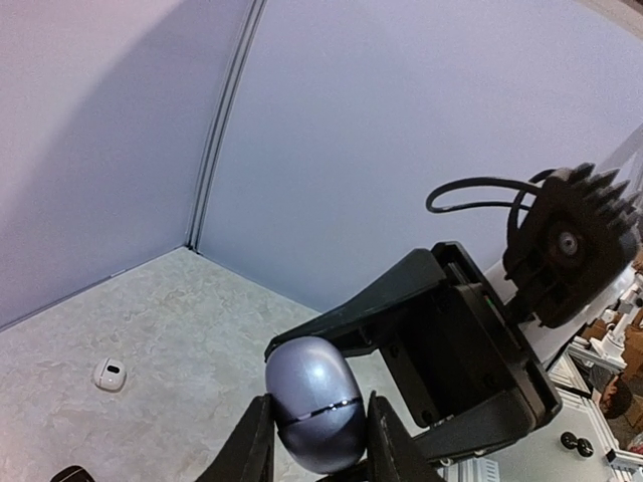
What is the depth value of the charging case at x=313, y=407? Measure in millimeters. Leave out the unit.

87

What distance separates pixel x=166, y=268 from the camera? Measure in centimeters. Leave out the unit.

74.8

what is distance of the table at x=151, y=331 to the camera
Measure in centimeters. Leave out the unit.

54.8

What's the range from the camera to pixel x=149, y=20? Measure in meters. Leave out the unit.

0.474

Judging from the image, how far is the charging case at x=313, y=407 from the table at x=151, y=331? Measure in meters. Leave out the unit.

0.563

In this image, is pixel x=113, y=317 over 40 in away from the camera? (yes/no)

No

